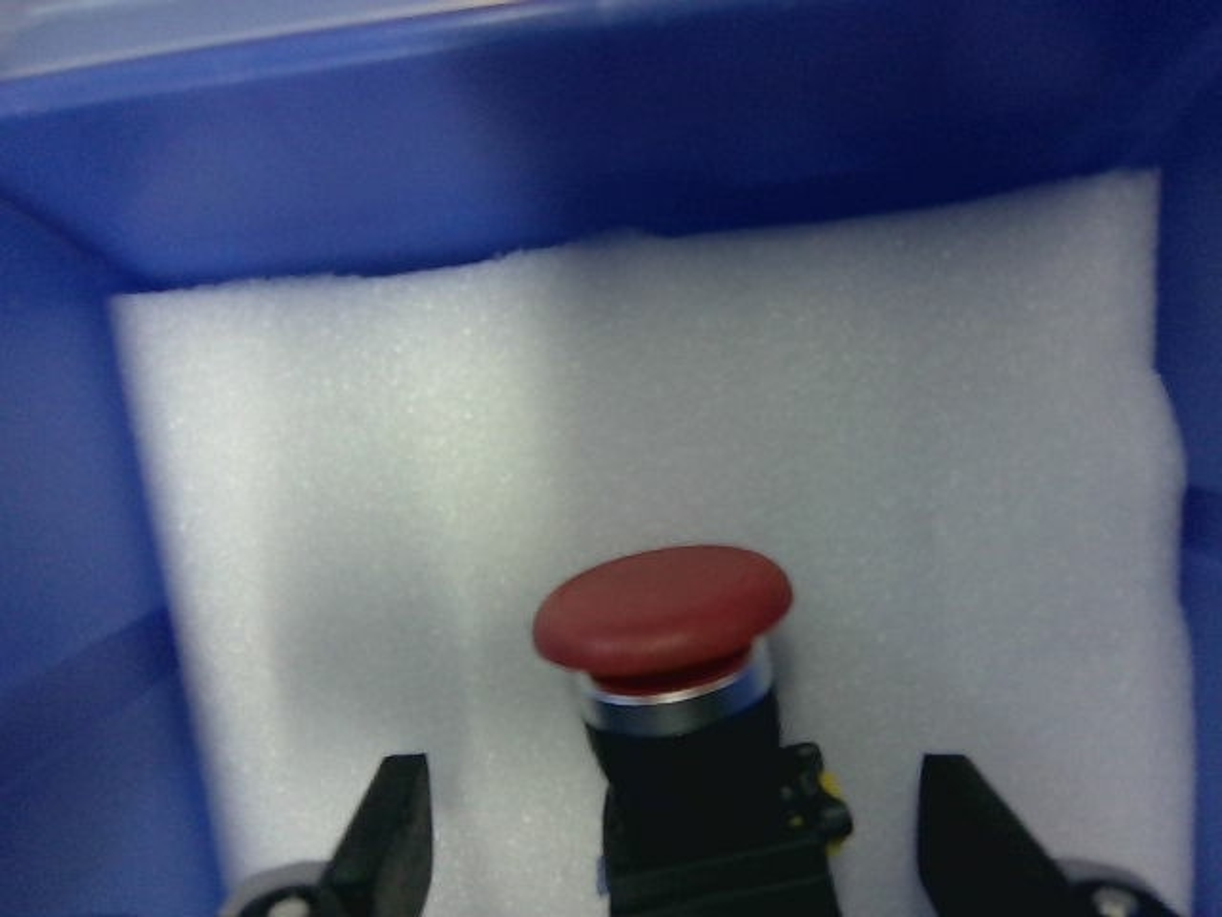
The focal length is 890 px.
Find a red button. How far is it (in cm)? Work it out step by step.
Position in the image: (652, 621)
Edges: (535, 641), (790, 597)
Apparent size = √((790 - 535)² + (641 - 597)²) = 259 px
Actual size ≈ 3.7 cm
Distance from the camera = focal length × actual size / apparent size = 890 × 3.7 / 259 = 12.7 cm
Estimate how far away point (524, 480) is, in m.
0.149
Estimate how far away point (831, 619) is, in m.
0.152
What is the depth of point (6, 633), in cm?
11.7
